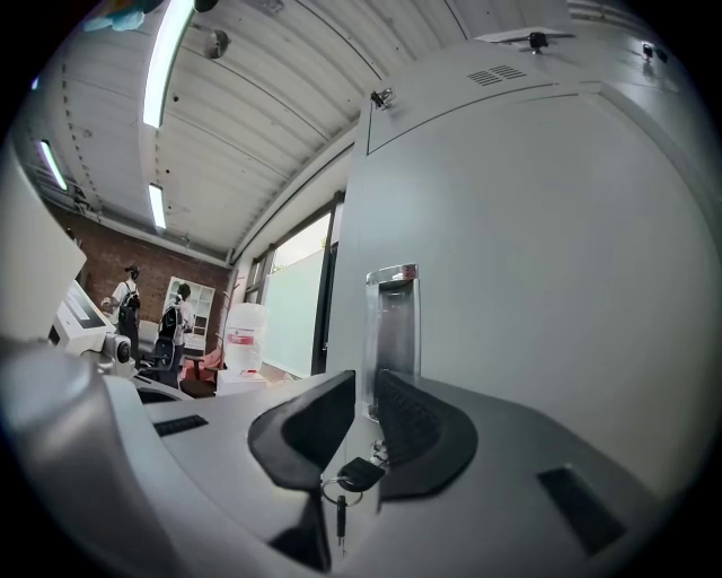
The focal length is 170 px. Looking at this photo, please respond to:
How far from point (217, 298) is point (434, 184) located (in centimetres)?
446.8

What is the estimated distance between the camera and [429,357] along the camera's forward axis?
0.334 ft

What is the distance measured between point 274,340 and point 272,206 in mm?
1698

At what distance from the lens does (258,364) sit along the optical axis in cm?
97.8

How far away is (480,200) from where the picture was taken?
0.293ft

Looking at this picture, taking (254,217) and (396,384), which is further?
(254,217)

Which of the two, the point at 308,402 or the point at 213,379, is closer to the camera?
the point at 308,402

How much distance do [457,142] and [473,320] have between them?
14.7 centimetres

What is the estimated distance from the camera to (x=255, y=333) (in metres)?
0.985

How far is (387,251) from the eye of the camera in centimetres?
12.9

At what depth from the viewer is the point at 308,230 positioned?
203.7 centimetres

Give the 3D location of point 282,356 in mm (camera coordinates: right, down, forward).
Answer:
(-867, 744, 1670)

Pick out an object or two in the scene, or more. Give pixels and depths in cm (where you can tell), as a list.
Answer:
- chrome handle [392,327]: 11.5 cm
- key [358,474]

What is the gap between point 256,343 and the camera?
3.200 feet

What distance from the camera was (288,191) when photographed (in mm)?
1720

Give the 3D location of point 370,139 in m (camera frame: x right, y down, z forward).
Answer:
(0.011, -0.217, 0.203)

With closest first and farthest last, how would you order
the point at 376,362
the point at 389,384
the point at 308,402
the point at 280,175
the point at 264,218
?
the point at 308,402 → the point at 389,384 → the point at 376,362 → the point at 280,175 → the point at 264,218

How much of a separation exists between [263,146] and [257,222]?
3.989 feet
